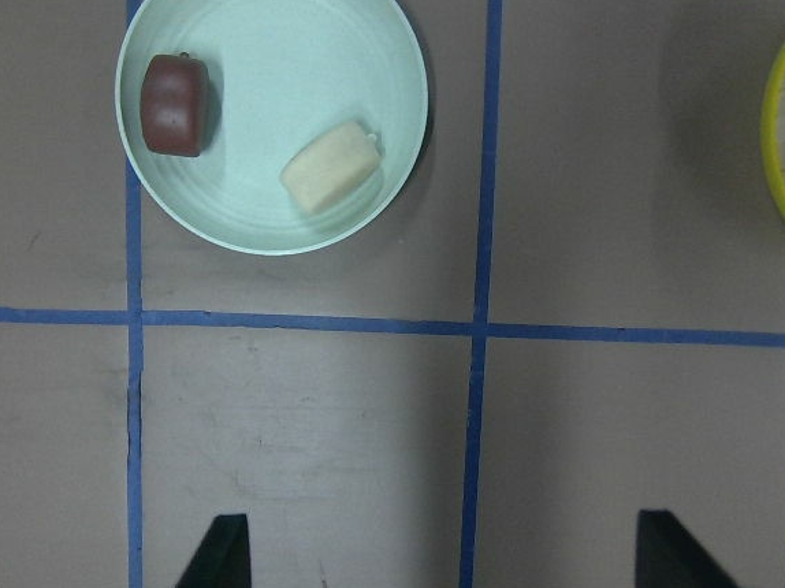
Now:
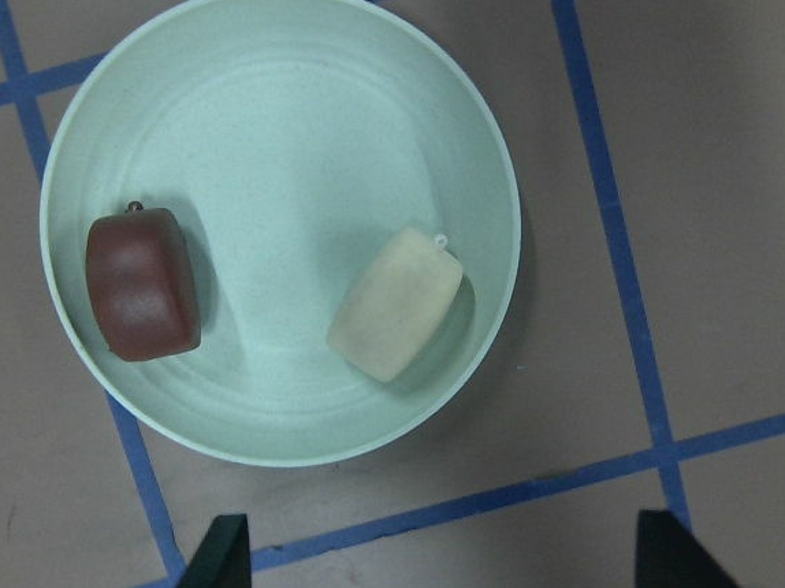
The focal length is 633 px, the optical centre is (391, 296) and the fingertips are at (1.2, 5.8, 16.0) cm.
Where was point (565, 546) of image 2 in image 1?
[397, 371]
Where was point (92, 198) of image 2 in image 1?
[158, 42]
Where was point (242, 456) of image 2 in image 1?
[204, 233]
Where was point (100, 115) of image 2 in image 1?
out of view
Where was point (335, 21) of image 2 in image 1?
out of view
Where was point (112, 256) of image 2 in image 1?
[162, 79]
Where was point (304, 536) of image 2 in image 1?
[226, 310]
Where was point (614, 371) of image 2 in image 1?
[461, 263]
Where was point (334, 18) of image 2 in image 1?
out of view
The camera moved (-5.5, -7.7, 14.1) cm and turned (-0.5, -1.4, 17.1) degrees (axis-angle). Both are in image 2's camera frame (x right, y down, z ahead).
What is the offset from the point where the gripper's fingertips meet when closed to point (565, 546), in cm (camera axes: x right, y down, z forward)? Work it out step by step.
Match in image 1: (397, 371)
Lens distortion: small
With the camera's turn undone = (397, 371) rotated by (0.5, 1.4, -17.1) degrees = (433, 358)
Shift in y = 358 - 546 = -188 px
Pixels from centre = 358 - 296 = 62 px
Depth = (focal length * move down - pixels from centre * move ahead) / shift = (633 * (-7.7) - 62 * 14.1) / (-188) = (-4874.1 - 874.2) / (-188) = -5748.3 / (-188) = 30.6 cm
Right of the camera = (x - centre x) * depth / focal length = (565 - 391) * 30.6 / 633 = 8.4 cm
Down from the camera = (y - centre y) * depth / focal length = (546 - 296) * 30.6 / 633 = 12.1 cm
From the fingertips = (right, down, depth) - fingertips = (8.4, 12.1, 30.6) - (1.2, 5.8, 16.0) = (7.2, 6.3, 14.6) cm
Is that point where the fingertips would close? no
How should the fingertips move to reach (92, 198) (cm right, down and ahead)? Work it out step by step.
Match in image 1: (158, 42)
Lens distortion: small
With the camera's turn undone = (158, 42) rotated by (0.5, 1.4, -17.1) degrees = (110, 115)
Shift in y = 115 - 198 = -83 px
Pixels from centre = 115 - 296 = -181 px
Depth = (focal length * move down - pixels from centre * move ahead) / shift = (633 * (-7.7) - (-181) * 14.1) / (-83) = (-4874.1 - (-2552.1)) / (-83) = -2322 / (-83) = 28.0 cm
Right of the camera = (x - centre x) * depth / focal length = (92 - 391) * 28.0 / 633 = -13.2 cm
Down from the camera = (y - centre y) * depth / focal length = (198 - 296) * 28.0 / 633 = -4.3 cm
From the fingertips = (right, down, depth) - fingertips = (-13.2, -4.3, 28.0) - (1.2, 5.8, 16.0) = (-14.4, -10.1, 12.0) cm
Is that point where the fingertips would close? no
